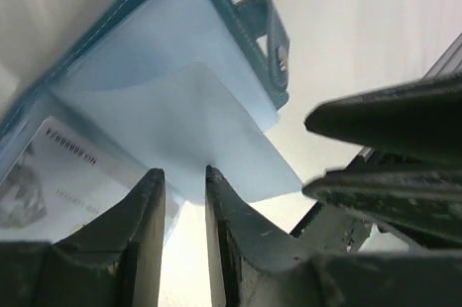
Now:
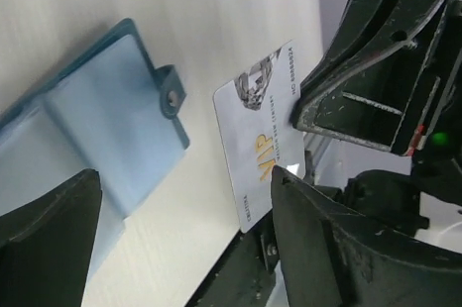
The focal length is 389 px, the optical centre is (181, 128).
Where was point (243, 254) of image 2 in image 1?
[336, 207]
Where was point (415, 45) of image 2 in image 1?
out of view
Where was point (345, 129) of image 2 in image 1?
moved
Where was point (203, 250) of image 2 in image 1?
[289, 208]
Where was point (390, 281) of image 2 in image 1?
on the gripper
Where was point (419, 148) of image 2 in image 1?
moved
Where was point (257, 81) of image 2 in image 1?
moved
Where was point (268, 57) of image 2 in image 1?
moved
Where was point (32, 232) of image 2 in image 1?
on the gripper
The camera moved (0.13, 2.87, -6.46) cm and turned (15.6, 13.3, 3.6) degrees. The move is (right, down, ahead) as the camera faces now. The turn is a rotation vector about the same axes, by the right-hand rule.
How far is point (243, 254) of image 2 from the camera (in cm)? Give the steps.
Match in image 1: (336, 207)
Lens distortion: small
Corrected for the turn = (336, 207) rotated by (-15.6, -13.3, -3.6) degrees = (256, 310)
Disparity in y = 310 - 254 = 56 px
Pixels from centre = 310 - 128 = 182 px
Depth = (focal length · move down - pixels from centre · move ahead) / disparity = (389 · 2.87 - 182 · (-6.46)) / 56 = (1116.43 - (-1175.72)) / 56 = 2292.15 / 56 = 40.9 cm
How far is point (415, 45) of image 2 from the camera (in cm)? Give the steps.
Match in image 1: out of view, so can't triangulate
Depth ≈ 21.5 cm
